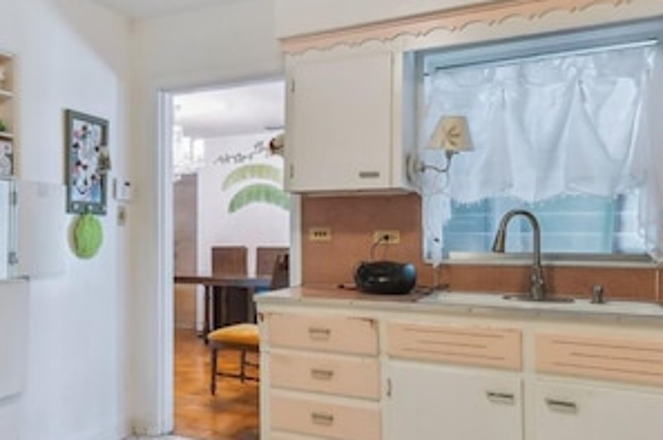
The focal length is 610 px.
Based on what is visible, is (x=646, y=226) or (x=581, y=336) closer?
(x=581, y=336)

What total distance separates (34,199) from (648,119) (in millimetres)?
2628

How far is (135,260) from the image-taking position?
11.5ft

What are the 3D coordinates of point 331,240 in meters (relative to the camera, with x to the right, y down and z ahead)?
(-0.03, 0.10, 3.16)

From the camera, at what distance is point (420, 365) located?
2.43 metres

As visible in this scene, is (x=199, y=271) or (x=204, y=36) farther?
(x=199, y=271)

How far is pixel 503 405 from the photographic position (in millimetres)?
2336

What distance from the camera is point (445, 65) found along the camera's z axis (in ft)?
9.94

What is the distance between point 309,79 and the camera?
9.50ft

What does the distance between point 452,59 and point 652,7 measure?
0.78 m

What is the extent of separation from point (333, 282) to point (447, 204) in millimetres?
662

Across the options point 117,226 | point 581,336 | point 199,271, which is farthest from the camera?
point 199,271

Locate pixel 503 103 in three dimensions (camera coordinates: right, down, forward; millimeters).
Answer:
(723, -518, 2942)

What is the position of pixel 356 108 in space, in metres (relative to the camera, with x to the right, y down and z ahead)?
(0.08, -0.50, 2.83)

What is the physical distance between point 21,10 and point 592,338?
108 inches

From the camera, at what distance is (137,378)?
3474mm

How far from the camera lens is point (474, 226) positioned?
3.02m

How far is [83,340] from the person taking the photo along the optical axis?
3084 millimetres

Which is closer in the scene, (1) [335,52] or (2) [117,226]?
(1) [335,52]

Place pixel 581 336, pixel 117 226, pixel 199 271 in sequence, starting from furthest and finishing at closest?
pixel 199 271
pixel 117 226
pixel 581 336

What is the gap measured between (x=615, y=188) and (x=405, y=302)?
1.00m

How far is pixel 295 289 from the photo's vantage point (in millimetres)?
2943

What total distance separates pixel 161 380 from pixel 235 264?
3.73 meters
